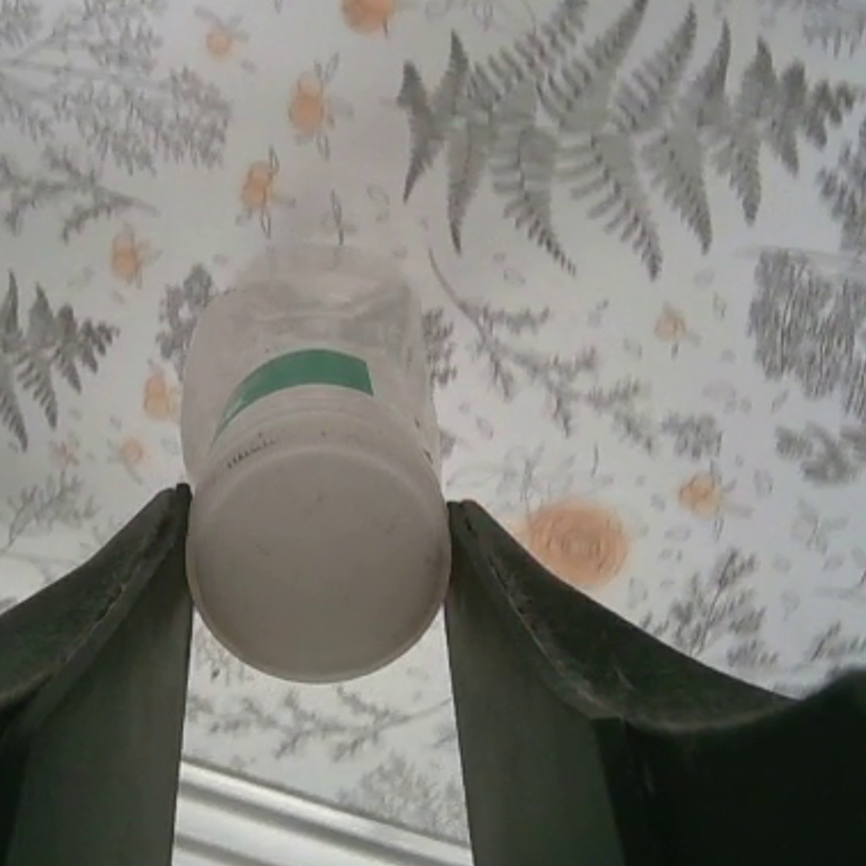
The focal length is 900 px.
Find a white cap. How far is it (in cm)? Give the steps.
Location: (317, 532)
Opposite edges: (319, 408), (319, 681)
Size in the image = 681 - 408 = 273 px
Real size ≈ 4.1 cm
Distance from the camera = focal length * real size / size in the image = 900 * 4.1 / 273 = 13.5 cm
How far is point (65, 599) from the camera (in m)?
0.10
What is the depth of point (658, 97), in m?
0.32
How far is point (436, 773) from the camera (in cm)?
39.2
